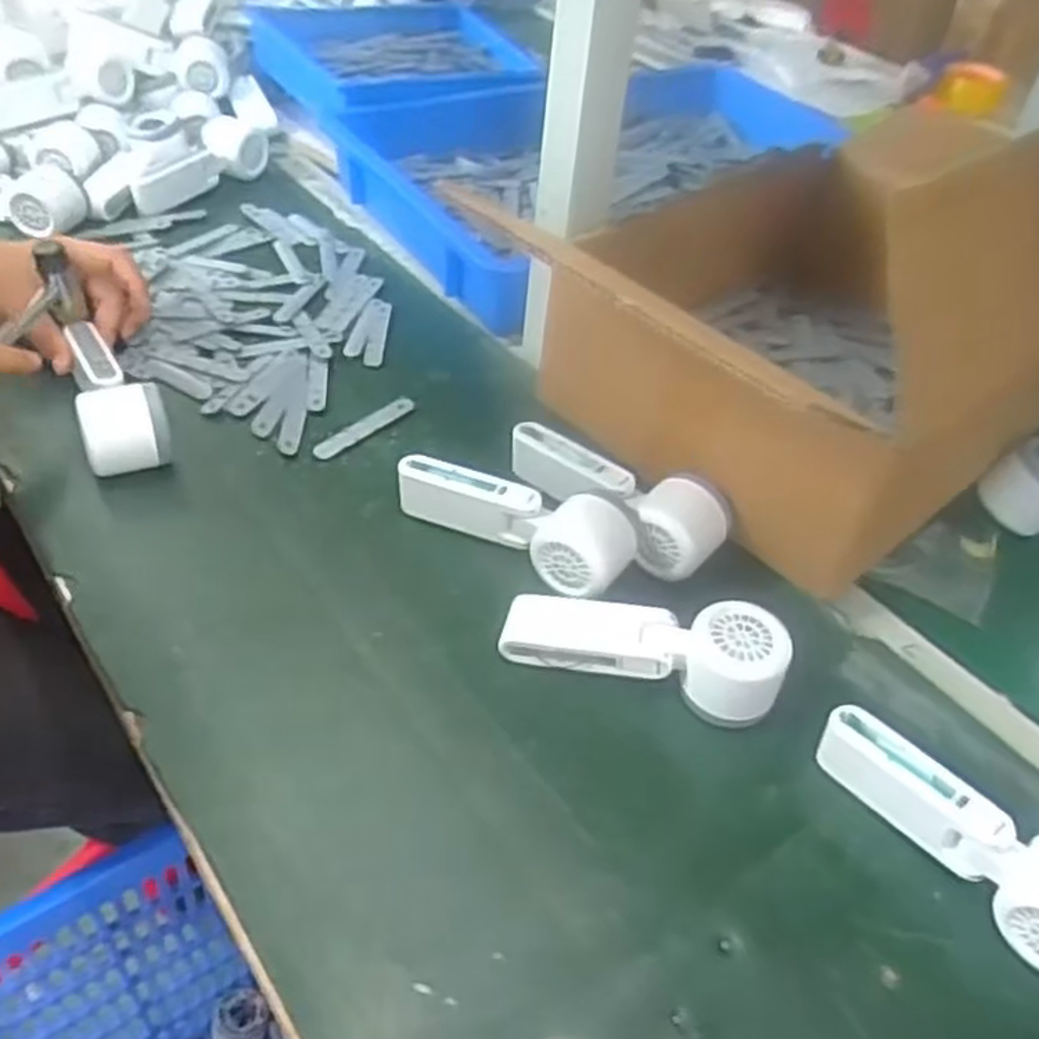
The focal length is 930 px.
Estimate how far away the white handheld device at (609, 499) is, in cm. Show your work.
Endpoints: (512, 456), (731, 531)
Physical span: about 16.1 cm
Span in pixels = sqrt((731 - 512)^2 + (531 - 456)^2) = 231 px
Distance = focal length * physical span / span in pixels = 930 * 16.1 / 231 = 64.8 cm
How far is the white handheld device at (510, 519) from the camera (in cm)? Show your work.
Endpoints: (398, 504), (634, 557)
Physical span: about 16.3 cm
Span in pixels = sqrt((634 - 398)^2 + (557 - 504)^2) = 242 px
Distance = focal length * physical span / span in pixels = 930 * 16.3 / 242 = 62.6 cm
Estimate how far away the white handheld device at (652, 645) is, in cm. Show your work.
Endpoints: (512, 600), (783, 683)
Physical span: about 16.9 cm
Span in pixels = sqrt((783 - 512)^2 + (683 - 600)^2) = 283 px
Distance = focal length * physical span / span in pixels = 930 * 16.9 / 283 = 55.5 cm
